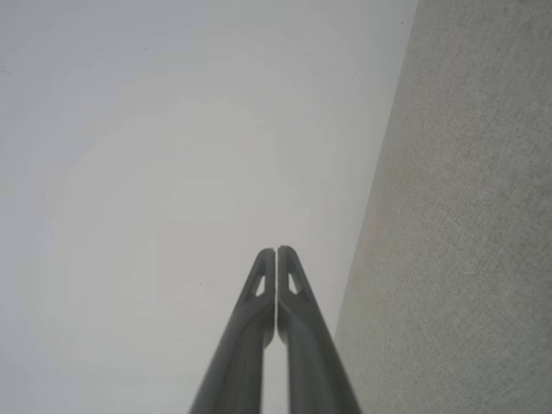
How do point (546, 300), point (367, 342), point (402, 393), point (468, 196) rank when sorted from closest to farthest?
point (546, 300)
point (468, 196)
point (402, 393)
point (367, 342)

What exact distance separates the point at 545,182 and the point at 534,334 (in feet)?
0.25

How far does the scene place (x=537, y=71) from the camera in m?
0.15

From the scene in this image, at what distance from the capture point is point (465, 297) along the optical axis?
0.659ft

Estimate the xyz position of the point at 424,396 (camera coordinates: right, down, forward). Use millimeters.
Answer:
(125, 160, 249)

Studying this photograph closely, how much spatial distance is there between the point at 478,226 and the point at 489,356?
7.9 centimetres

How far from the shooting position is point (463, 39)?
21.3 centimetres

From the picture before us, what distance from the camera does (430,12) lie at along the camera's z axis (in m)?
0.27

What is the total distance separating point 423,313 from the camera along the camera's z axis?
252 mm

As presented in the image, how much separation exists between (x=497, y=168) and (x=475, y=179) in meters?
0.02

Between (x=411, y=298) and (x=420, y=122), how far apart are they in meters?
0.16

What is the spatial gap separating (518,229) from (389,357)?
220 millimetres

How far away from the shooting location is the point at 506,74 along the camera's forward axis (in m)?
0.17

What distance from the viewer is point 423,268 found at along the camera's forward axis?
253mm

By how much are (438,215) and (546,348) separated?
0.11 m

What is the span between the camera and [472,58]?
20.2cm

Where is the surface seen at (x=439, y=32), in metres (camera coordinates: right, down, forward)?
(0.141, -0.150, 0.249)

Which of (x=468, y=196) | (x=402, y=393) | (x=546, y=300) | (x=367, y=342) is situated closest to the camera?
(x=546, y=300)

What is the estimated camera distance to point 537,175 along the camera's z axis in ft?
0.49

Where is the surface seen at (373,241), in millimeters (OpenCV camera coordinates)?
(130, 46, 397)

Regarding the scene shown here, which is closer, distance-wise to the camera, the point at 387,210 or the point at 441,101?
the point at 441,101

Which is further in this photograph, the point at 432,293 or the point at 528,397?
the point at 432,293
